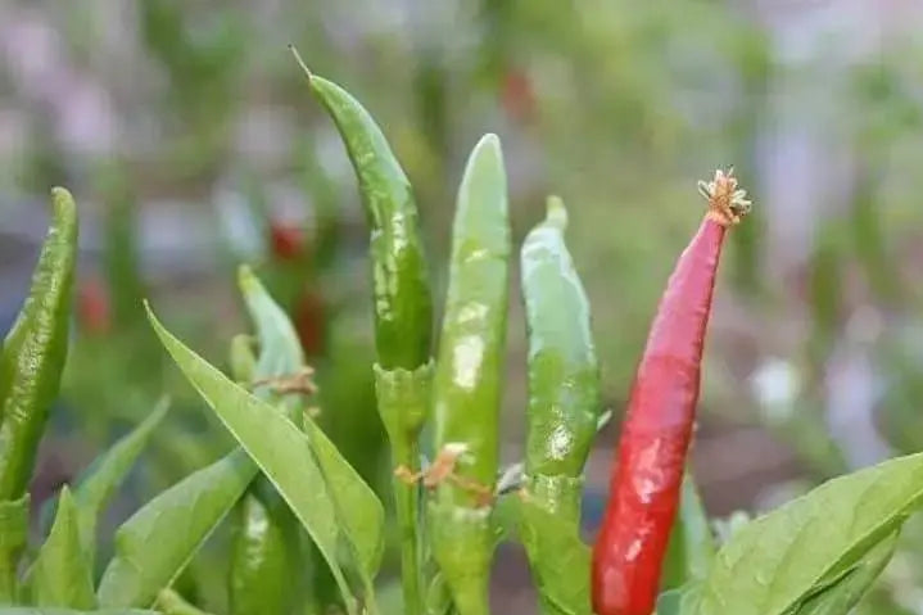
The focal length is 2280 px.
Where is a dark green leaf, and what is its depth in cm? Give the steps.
Location: (267, 447)
Opposite edges: (149, 308), (353, 610)
Size in pixels = √((353 - 149)² + (610 - 308)²) = 364 px
Physical size ≈ 4.5 cm
Distance = focal length · physical size / size in pixels = 2280 · 4.5 / 364 = 28.2 cm
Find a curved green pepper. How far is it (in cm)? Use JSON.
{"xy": [473, 383], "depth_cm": 26.6}
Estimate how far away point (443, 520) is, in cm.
26.4
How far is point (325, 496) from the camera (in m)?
0.285
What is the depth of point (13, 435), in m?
0.287
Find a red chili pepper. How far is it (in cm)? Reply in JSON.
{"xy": [660, 424], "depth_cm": 26.9}
